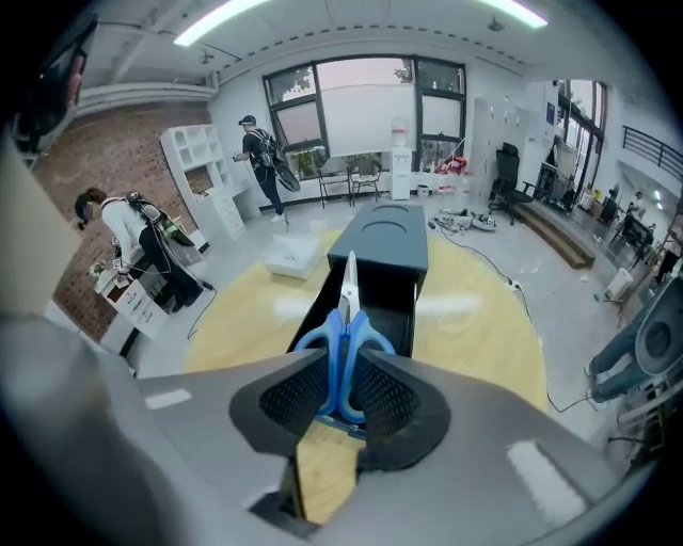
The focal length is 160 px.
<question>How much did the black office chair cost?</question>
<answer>The photo can't tell us that.</answer>
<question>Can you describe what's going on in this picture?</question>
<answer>A gripper holds a pair of blue-handled scissors over a round wooden table, where a dark drawer box and a white box sit. Around the bright room, people wearing backpack-like gear stand near white furniture, with a brick wall on one side and large windows at the back.</answer>
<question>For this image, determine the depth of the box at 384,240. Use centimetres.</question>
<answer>The depth is 24.8 cm.</answer>
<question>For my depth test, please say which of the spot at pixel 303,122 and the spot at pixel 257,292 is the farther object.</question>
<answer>I think the spot at pixel 303,122.</answer>
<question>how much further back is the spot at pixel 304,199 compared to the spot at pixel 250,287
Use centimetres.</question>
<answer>The gap is 254.0 cm.</answer>
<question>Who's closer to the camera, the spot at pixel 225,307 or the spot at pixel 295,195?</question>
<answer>The spot at pixel 225,307, I think.</answer>
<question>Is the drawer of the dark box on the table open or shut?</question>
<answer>It's open.</answer>
